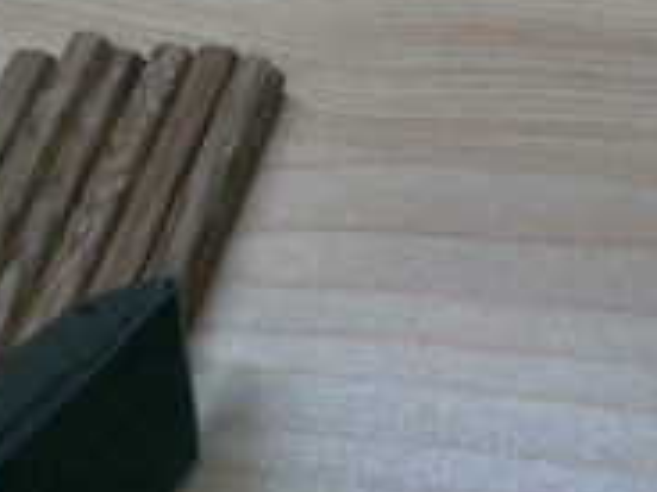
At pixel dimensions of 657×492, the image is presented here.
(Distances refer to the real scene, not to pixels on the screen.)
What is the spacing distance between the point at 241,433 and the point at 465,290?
0.115 ft

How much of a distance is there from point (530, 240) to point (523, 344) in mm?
16

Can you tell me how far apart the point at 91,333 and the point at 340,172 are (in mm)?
52

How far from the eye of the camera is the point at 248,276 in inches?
4.46

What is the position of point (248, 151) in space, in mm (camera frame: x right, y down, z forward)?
(-11, -14, 117)

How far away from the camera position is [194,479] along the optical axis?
10.1 centimetres

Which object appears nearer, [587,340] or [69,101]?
[587,340]

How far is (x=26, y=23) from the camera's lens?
14.5 cm

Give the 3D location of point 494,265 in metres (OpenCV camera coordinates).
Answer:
(0.024, 0.003, 0.108)

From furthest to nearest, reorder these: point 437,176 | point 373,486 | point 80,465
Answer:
point 437,176
point 373,486
point 80,465

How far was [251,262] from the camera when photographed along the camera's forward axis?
114mm

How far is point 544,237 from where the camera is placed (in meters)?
0.108

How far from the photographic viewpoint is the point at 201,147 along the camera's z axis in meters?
0.116

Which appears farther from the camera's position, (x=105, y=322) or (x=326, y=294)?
(x=326, y=294)

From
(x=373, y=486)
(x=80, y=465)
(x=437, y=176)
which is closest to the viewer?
(x=80, y=465)

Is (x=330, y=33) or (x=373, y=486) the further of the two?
(x=330, y=33)

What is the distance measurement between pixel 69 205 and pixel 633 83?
8.7cm

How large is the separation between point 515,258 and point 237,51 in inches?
2.35

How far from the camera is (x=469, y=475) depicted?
0.310 feet

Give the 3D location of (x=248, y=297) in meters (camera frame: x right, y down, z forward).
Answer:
(-0.011, 0.007, 0.112)

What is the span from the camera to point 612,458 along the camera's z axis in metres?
0.092

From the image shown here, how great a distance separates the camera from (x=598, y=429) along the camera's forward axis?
9.4 centimetres

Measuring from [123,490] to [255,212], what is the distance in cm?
5.1
